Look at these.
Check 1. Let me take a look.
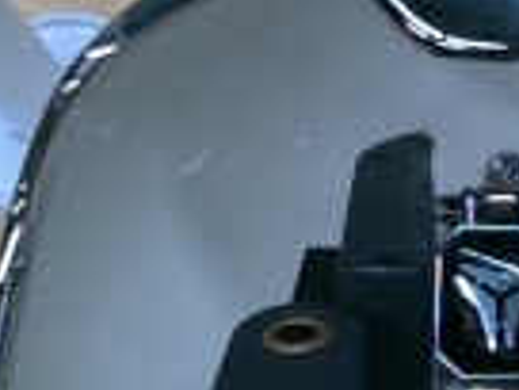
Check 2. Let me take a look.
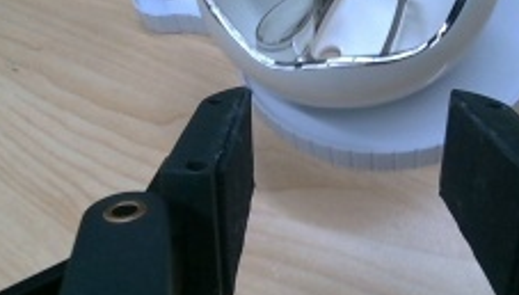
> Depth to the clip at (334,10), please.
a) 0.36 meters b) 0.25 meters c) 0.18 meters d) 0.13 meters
b
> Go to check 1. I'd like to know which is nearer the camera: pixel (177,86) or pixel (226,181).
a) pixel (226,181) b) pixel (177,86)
b
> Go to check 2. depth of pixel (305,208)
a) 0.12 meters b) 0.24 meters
b
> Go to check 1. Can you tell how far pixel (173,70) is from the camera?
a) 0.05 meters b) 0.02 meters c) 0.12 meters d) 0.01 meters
c
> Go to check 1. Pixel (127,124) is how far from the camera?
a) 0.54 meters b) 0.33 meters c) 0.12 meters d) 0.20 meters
c
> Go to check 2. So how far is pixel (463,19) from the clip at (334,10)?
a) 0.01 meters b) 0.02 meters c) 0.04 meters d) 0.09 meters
d
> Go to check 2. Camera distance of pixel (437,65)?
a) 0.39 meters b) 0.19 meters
b
